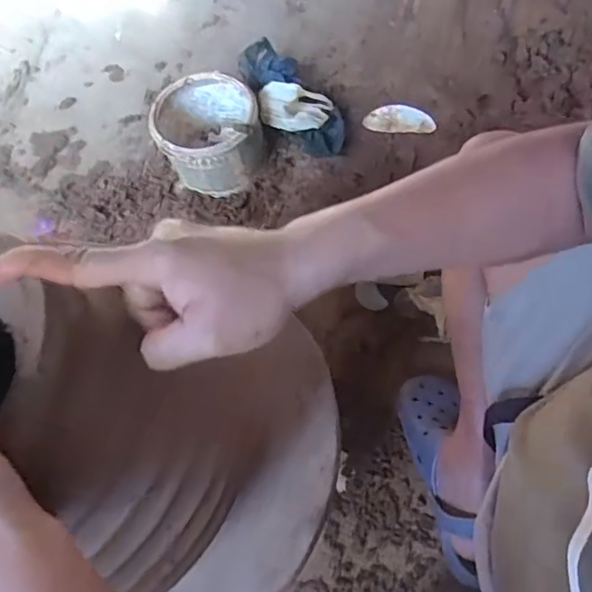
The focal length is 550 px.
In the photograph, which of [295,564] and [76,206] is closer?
[295,564]

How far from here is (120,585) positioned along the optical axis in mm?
372

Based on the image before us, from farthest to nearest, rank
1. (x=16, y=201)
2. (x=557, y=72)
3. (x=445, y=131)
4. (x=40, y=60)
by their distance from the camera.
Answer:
(x=40, y=60) > (x=16, y=201) > (x=445, y=131) > (x=557, y=72)

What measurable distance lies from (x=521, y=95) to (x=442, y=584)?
0.814 m

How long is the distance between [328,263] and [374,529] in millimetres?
554

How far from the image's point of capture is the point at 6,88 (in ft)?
3.945

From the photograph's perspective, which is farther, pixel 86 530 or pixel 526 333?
pixel 526 333

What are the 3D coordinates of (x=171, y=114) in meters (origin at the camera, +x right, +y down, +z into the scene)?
(-0.219, -0.339, 1.030)

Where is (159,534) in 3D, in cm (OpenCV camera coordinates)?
(-8.3, 15.2, 39.0)

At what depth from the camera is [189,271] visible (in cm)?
32.3

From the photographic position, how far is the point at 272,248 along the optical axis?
0.350 meters

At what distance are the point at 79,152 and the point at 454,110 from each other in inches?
28.99

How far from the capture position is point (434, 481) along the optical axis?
2.289 feet

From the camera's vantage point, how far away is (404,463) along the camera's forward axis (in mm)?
818

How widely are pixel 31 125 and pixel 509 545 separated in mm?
1171

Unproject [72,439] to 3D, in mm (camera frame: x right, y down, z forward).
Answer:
(-124, 80, 351)

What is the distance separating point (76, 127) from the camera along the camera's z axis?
1.165 m

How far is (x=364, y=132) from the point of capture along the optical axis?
3.409ft

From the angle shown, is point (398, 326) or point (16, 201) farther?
point (16, 201)

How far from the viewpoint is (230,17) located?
3.815 feet

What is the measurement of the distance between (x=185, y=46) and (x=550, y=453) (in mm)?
1126

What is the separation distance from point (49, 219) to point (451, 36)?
83.5 centimetres

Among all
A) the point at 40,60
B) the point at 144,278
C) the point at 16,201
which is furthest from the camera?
the point at 40,60
